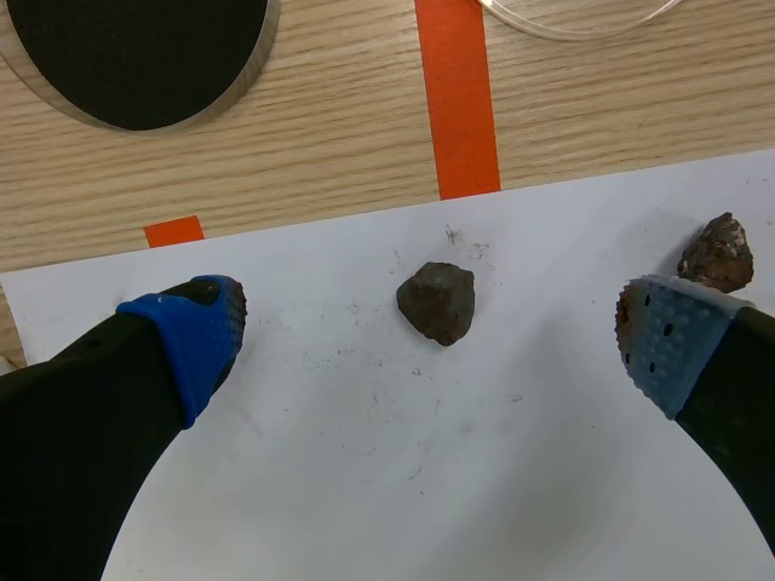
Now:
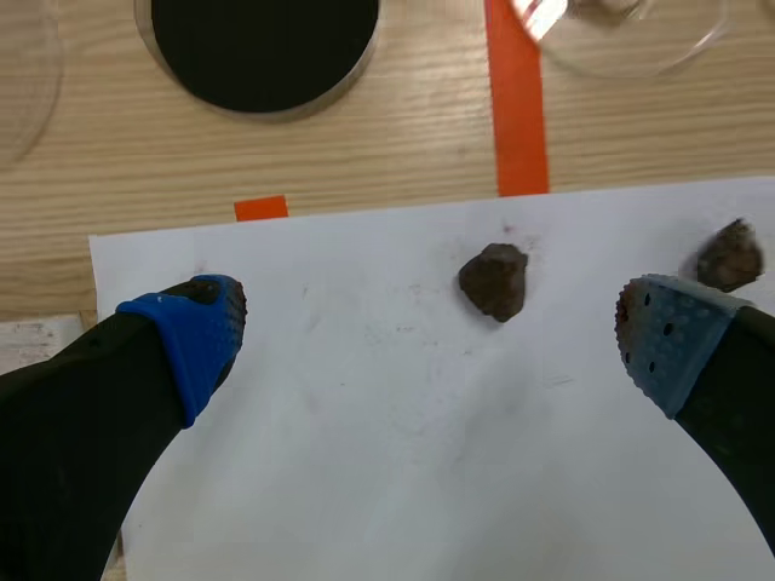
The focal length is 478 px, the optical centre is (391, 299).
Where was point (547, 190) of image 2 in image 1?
[498, 187]
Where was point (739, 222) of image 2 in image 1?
[726, 217]
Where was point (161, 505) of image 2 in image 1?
[122, 529]
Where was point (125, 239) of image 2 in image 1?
[35, 274]
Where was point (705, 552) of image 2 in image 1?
[677, 556]
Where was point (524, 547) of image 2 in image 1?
[487, 557]
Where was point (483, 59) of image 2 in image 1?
[412, 28]
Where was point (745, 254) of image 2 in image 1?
[728, 262]
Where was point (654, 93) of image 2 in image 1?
[629, 54]
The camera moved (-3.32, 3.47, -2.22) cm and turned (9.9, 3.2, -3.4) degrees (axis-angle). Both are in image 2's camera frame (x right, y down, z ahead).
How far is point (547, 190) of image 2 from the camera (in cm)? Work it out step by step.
In image 1: (498, 187)
Lens distortion: small
Without the rotation = (498, 187) rotated by (-9.9, -3.2, 3.4) degrees = (472, 278)
Shift in y = 278 - 190 = 88 px
Pixels from centre = 278 - 299 = -21 px
Depth = (focal length × move down - pixels from centre × move ahead) / shift = (478 × 3.47 - (-21) × (-2.22)) / 88 = (1658.66 - 46.62) / 88 = 1612.04 / 88 = 18.3 cm
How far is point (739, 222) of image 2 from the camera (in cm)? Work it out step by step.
In image 1: (726, 217)
Lens distortion: small
Without the rotation = (726, 217) rotated by (-9.9, -3.2, 3.4) degrees = (686, 320)
Shift in y = 320 - 222 = 98 px
Pixels from centre = 320 - 299 = 21 px
Depth = (focal length × move down - pixels from centre × move ahead) / shift = (478 × 3.47 - 21 × (-2.22)) / 98 = (1658.66 - (-46.62)) / 98 = 1705.28 / 98 = 17.4 cm
